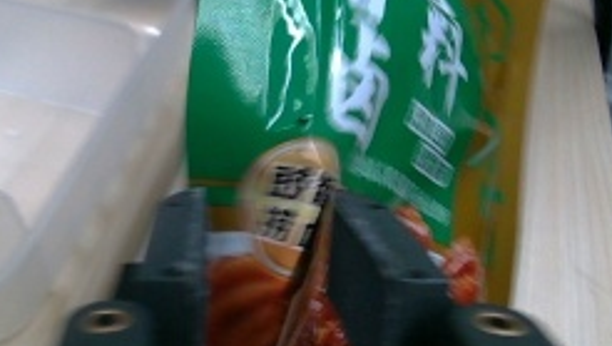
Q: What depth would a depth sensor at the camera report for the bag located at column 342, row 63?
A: 13.8 cm
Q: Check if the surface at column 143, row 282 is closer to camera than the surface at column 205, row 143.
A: yes
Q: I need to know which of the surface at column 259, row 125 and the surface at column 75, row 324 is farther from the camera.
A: the surface at column 259, row 125
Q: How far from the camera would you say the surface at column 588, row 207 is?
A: 28.4 cm
